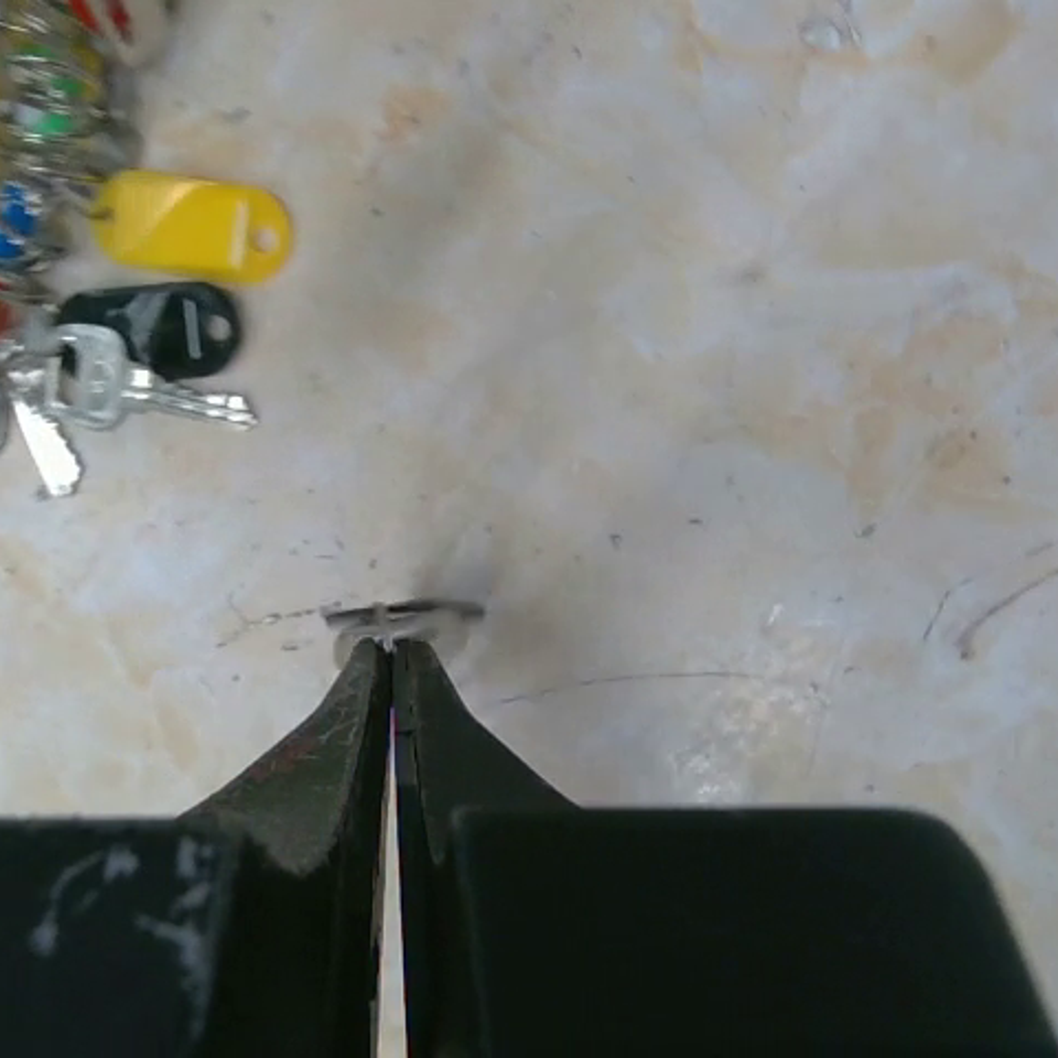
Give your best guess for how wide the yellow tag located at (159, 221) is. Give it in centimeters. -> 2.1 centimetres
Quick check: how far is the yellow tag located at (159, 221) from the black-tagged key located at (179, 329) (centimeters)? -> 2.5 centimetres
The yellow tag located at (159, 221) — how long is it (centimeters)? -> 4.9 centimetres
